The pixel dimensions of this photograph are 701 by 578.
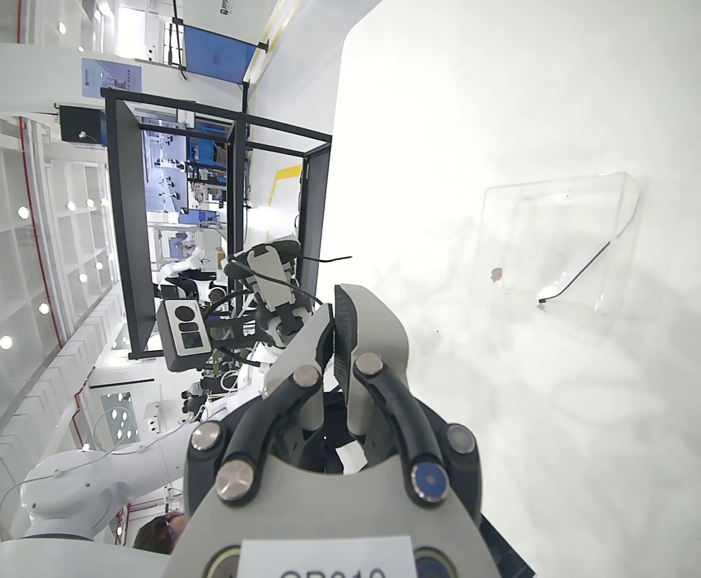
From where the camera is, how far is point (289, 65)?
2.46m

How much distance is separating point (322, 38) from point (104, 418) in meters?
5.10

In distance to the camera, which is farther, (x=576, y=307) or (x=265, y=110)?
(x=265, y=110)

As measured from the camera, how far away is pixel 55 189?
3.23 m

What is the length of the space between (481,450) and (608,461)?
119 mm

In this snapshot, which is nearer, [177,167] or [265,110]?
[177,167]

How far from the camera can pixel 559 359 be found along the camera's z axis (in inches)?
8.10

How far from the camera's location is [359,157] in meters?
0.46

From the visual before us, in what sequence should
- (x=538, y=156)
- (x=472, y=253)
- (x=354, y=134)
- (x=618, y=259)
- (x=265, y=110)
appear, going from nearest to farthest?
(x=618, y=259), (x=538, y=156), (x=472, y=253), (x=354, y=134), (x=265, y=110)

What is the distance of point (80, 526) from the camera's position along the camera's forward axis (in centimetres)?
32.1

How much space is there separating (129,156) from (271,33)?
3.04m

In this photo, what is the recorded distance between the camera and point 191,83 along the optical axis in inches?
121.64

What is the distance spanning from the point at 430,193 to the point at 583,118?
6.33 inches

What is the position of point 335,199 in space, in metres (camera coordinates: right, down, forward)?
(-0.019, -0.167, 0.548)

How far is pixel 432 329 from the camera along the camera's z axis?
330mm

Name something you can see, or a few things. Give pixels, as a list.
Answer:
- clear plastic tray (553, 196)

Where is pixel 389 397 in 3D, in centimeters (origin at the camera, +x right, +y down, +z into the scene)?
(1.2, 3.3, 7.4)

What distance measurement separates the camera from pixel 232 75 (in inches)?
126.79
